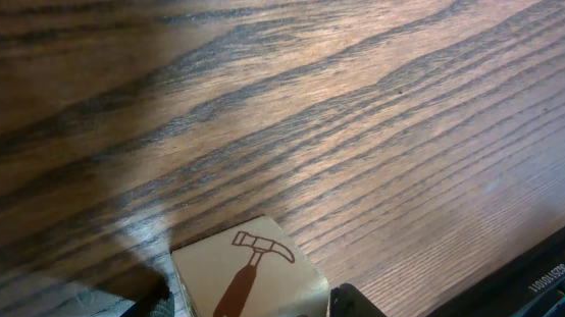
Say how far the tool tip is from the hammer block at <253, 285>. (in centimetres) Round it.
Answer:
2 centimetres
